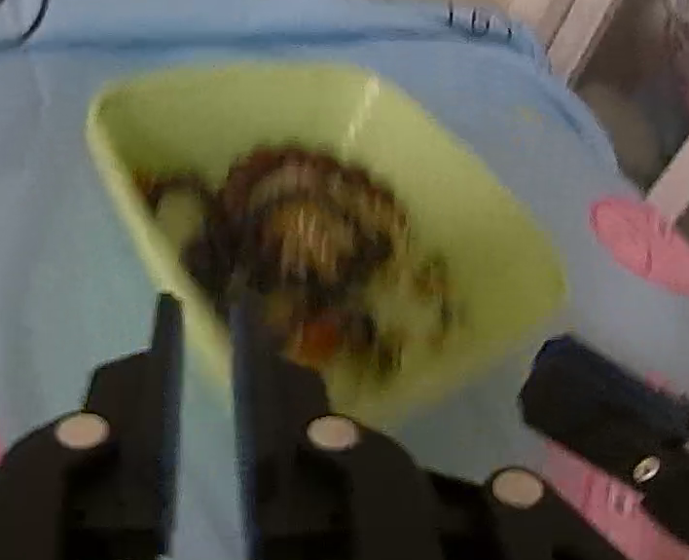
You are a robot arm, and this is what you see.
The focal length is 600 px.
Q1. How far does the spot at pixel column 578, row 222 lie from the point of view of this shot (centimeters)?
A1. 40.4

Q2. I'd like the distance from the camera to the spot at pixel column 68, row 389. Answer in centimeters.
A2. 19.1

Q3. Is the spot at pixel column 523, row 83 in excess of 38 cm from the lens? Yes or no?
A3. Yes.

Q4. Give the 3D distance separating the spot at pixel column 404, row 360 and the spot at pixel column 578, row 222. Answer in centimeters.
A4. 21.4

